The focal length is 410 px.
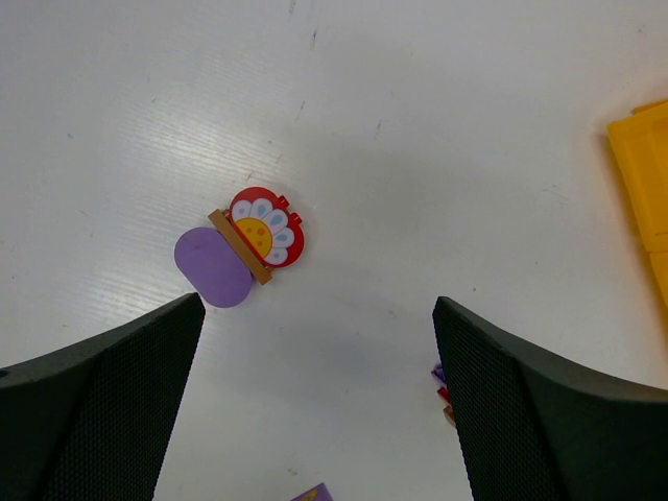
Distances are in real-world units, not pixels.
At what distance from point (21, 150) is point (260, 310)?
211 mm

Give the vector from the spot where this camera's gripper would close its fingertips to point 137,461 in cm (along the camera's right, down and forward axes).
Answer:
(-4.3, 3.5, -4.7)

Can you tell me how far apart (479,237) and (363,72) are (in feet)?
0.56

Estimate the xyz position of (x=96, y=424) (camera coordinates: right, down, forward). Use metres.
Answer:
(-0.049, 0.036, 0.085)

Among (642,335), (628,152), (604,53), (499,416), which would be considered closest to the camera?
(499,416)

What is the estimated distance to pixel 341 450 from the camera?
35.5 centimetres

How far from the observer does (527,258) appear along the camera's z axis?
0.37 metres

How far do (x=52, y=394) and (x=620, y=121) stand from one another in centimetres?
41.3

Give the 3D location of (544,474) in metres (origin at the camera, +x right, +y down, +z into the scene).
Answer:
(0.038, 0.040, 0.072)

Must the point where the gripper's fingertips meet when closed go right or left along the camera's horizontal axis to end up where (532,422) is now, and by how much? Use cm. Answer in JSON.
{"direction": "right", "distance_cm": 4.3}

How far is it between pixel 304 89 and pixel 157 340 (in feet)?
0.86

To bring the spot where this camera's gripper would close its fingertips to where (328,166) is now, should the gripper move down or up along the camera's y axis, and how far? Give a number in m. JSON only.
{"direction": "up", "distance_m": 0.088}

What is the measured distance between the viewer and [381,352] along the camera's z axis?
352 millimetres

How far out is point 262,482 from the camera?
0.35m

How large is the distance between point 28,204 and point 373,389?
30.7 centimetres

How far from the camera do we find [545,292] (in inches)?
14.68

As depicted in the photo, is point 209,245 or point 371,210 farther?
point 371,210

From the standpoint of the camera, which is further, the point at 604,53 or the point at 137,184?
the point at 604,53

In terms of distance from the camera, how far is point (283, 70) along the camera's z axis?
1.046 ft

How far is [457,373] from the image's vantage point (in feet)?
0.40

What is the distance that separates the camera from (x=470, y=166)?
350 mm

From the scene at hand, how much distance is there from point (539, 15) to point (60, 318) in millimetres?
465

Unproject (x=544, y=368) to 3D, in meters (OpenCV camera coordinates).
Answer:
(0.043, 0.023, 0.082)

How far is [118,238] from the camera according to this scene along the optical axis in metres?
0.31

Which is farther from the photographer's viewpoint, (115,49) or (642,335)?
(642,335)

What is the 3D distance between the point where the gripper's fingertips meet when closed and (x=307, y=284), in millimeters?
188

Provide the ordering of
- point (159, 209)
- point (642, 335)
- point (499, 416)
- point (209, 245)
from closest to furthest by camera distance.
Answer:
point (499, 416)
point (209, 245)
point (159, 209)
point (642, 335)
